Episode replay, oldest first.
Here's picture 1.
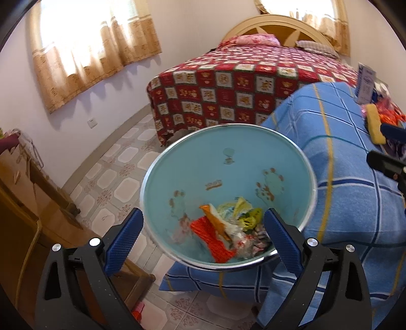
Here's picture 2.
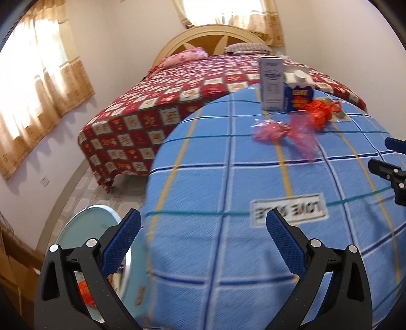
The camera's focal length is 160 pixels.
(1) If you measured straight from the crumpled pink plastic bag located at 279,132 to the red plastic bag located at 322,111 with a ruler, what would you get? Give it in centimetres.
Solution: Roughly 12.3 centimetres in a straight line.
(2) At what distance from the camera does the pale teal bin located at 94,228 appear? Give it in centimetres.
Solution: About 25.2 centimetres.
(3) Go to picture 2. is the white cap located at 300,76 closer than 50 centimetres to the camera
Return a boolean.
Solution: True
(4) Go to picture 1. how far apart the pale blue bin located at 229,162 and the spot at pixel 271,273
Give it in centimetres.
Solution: Around 24.7 centimetres.
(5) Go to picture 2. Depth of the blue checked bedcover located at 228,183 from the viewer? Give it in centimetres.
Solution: That's 19.9 centimetres.
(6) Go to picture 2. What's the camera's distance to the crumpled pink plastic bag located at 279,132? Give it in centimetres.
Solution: Around 22.9 centimetres.
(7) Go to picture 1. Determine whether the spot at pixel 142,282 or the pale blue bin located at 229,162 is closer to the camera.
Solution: That would be the pale blue bin located at 229,162.
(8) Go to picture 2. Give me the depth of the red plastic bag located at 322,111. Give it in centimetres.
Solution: That's 22.8 centimetres.
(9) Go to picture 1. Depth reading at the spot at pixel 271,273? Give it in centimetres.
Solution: I'd estimate 23.6 centimetres.
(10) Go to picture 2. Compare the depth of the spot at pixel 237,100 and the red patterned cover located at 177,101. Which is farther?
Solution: the red patterned cover located at 177,101
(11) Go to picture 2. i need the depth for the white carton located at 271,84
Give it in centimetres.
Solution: About 29.1 centimetres.
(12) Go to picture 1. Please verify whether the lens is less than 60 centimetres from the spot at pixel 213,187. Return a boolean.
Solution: True
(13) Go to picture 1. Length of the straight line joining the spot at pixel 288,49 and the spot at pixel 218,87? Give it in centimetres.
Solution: Somewhere around 144.2 centimetres.
